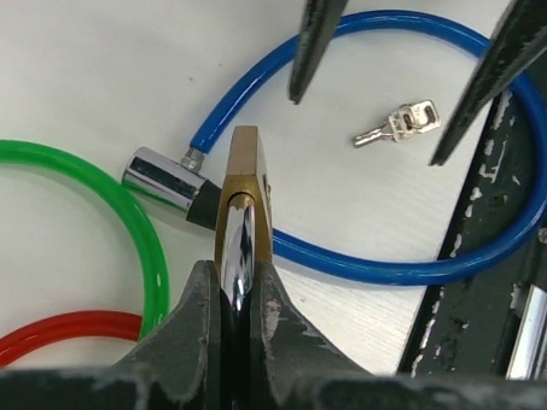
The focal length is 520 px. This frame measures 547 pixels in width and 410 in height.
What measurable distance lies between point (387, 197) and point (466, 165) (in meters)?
0.056

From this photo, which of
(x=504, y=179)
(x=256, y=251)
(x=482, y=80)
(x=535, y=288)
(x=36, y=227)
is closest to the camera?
(x=256, y=251)

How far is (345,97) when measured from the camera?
0.321 meters

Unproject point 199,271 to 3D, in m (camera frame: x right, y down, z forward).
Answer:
(-0.018, 0.016, 0.128)

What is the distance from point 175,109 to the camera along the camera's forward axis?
30.0 centimetres

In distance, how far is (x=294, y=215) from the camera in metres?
0.290

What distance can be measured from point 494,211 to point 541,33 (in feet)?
0.499

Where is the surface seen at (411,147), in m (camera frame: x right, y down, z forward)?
(0.082, -0.034, 0.317)

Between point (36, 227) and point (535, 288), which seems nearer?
point (36, 227)

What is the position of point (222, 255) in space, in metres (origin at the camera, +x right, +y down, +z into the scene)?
(-0.014, 0.013, 0.138)

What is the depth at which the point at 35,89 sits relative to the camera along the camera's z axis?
289 mm

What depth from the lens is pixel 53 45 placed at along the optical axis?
30.0cm

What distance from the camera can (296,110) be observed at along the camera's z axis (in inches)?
12.30

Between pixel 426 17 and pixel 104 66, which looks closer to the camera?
pixel 104 66

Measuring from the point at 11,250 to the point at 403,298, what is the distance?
0.207 meters

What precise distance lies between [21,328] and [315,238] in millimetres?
156

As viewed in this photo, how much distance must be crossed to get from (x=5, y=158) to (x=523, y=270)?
0.290 meters

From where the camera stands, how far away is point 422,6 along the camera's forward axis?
35.4cm

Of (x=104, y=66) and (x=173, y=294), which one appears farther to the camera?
(x=104, y=66)

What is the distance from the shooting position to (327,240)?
288mm

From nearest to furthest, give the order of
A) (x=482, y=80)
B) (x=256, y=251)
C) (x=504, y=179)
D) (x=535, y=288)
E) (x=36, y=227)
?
(x=256, y=251)
(x=482, y=80)
(x=36, y=227)
(x=535, y=288)
(x=504, y=179)

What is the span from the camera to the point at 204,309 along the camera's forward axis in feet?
0.338

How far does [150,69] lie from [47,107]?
6.3 centimetres
